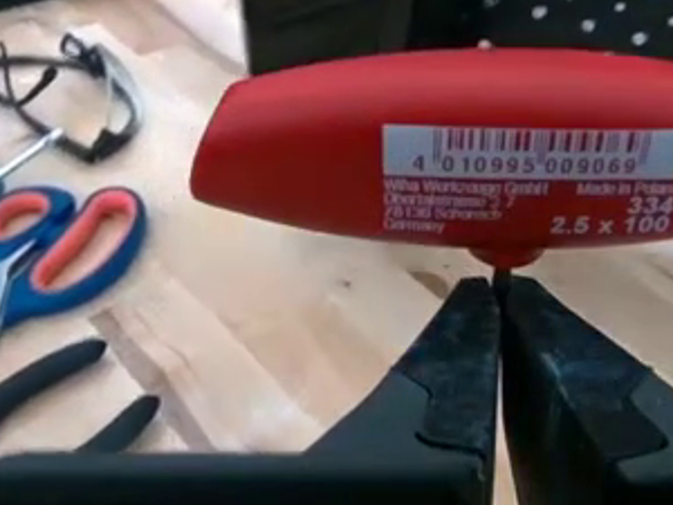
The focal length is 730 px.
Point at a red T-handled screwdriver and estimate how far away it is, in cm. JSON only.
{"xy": [514, 153], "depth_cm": 8.2}
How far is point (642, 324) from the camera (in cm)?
35.2
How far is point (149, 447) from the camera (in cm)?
27.9
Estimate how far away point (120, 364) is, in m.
0.308
